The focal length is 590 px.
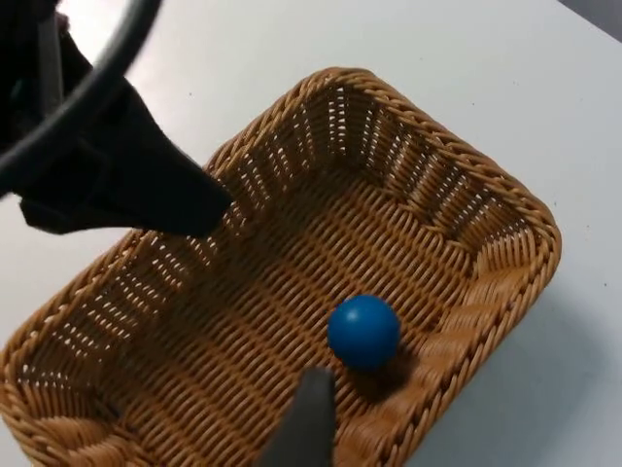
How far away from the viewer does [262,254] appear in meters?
0.402

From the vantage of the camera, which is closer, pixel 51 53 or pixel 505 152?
pixel 51 53

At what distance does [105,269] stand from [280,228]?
12.2 cm

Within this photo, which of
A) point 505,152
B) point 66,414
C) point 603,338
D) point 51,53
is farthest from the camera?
point 505,152

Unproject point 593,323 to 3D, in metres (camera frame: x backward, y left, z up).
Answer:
(-0.396, -0.188, -0.048)

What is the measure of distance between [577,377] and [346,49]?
300mm

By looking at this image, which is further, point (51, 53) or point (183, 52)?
point (183, 52)

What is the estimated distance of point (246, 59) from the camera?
1.570 feet

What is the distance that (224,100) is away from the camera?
46.3 centimetres

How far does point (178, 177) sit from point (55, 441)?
0.175 m

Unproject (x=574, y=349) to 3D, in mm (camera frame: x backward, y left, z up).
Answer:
(-389, -172, -65)

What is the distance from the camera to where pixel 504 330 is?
1.071ft

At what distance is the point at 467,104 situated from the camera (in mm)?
463

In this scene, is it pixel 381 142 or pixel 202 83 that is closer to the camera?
pixel 381 142

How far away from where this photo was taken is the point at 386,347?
1.135 ft

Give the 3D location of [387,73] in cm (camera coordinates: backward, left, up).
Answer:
(-47.4, -6.2, 14.1)

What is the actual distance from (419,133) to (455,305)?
4.47 inches

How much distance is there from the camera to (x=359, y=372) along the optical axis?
0.370 m

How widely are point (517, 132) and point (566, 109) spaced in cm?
4.5

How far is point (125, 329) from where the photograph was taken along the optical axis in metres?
0.372

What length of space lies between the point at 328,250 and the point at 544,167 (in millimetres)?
176

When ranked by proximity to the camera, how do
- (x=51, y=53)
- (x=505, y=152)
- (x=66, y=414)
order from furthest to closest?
(x=505, y=152)
(x=66, y=414)
(x=51, y=53)

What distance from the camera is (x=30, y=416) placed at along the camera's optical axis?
31.1 cm
